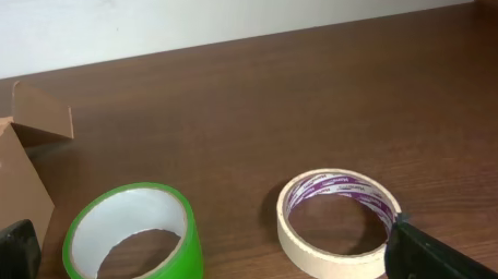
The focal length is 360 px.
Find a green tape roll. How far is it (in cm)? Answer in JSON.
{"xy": [140, 207], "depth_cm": 28.0}
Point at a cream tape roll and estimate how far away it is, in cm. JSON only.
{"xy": [336, 268], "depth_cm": 23.1}
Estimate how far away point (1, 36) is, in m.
0.568
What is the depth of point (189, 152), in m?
0.380
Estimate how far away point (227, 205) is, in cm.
31.2
